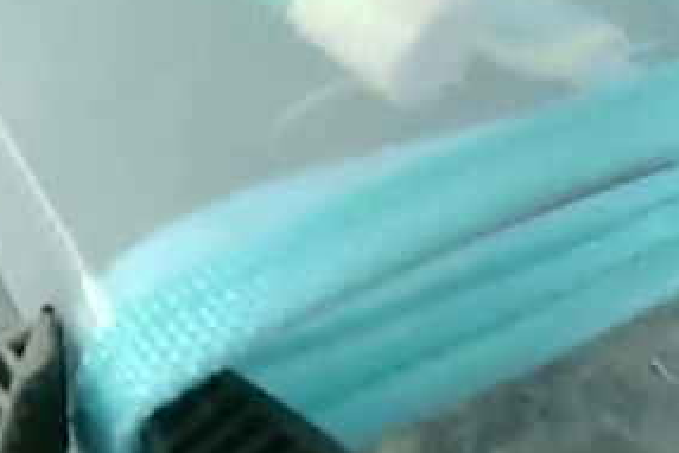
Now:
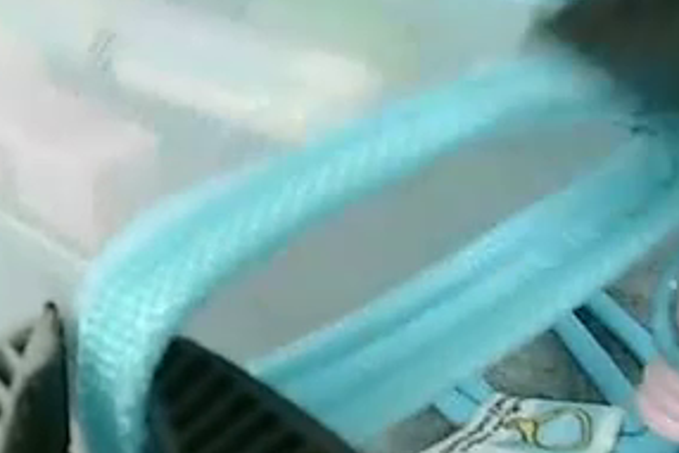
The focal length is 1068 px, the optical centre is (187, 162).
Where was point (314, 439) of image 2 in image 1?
on the gripper
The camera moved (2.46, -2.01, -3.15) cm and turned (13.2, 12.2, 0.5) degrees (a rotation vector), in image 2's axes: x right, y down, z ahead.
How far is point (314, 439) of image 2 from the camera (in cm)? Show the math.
In image 1: it moves with the camera, so can't triangulate
Depth by eye ≈ 9.7 cm
